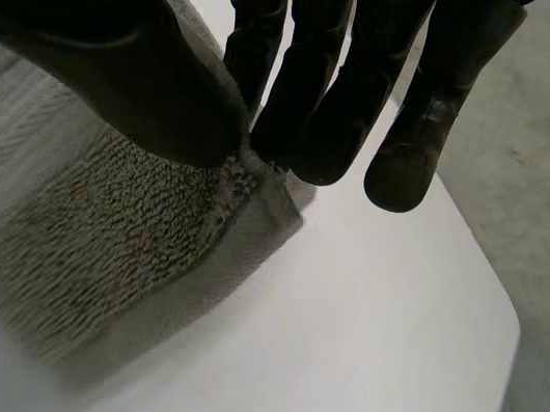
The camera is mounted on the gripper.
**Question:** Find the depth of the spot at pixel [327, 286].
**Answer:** Its depth is about 343 mm.

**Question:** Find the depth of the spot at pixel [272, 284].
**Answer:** Its depth is about 302 mm.

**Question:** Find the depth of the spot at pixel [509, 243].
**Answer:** Its depth is about 628 mm.

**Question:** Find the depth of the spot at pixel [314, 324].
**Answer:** Its depth is about 311 mm.

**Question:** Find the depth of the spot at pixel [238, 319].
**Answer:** Its depth is about 266 mm.

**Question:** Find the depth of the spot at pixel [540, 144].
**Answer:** Its depth is about 575 mm.

